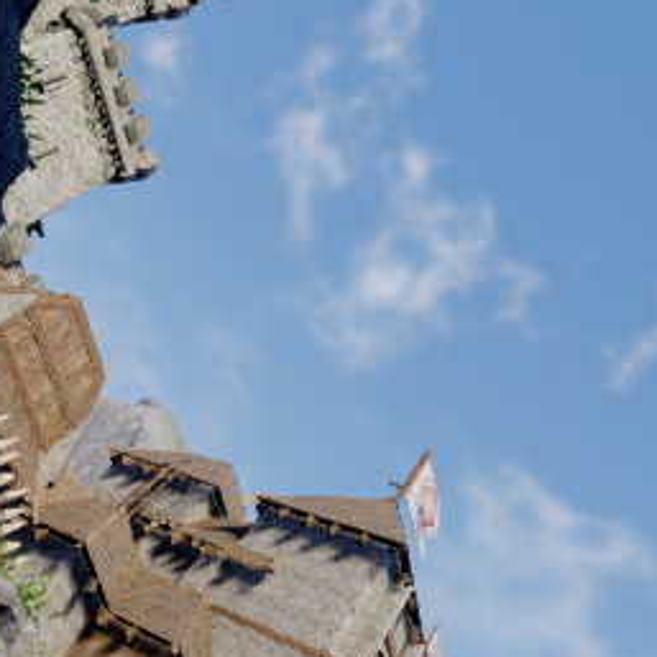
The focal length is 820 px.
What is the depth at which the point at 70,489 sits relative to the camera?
3020cm

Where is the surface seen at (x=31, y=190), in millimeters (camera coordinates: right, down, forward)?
(-17872, -8274, 46071)

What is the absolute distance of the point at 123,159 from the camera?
51463mm

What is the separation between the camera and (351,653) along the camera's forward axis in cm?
3054

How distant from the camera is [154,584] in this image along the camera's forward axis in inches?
1192

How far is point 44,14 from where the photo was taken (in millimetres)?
47841

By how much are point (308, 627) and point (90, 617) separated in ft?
25.2

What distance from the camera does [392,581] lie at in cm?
3303

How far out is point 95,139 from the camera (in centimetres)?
4980

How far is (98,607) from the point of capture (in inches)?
1083

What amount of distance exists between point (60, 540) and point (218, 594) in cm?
764

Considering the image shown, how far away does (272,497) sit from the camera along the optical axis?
118 feet

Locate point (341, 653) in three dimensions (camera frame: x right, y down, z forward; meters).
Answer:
(0.09, 11.04, 30.10)

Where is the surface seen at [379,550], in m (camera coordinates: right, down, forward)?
(1.58, 8.27, 32.92)
